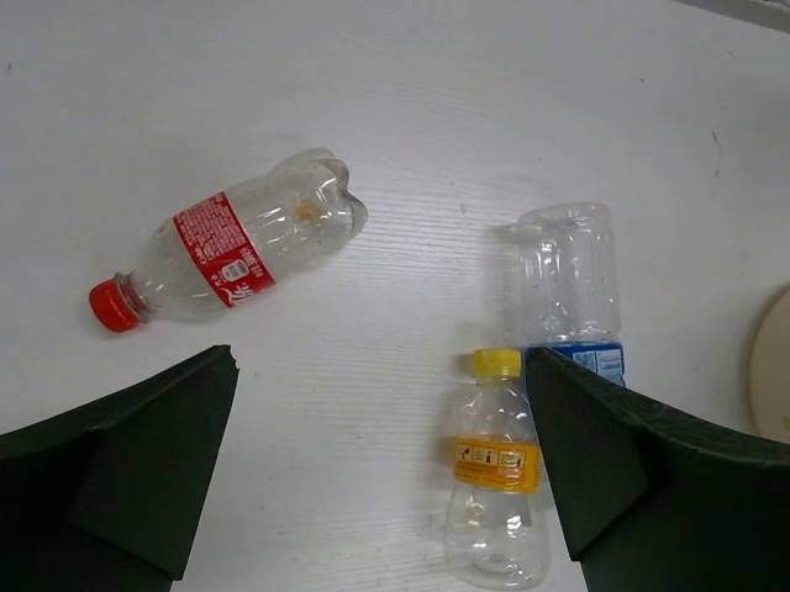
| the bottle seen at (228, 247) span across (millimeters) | 57 |
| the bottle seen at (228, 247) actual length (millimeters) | 153 |
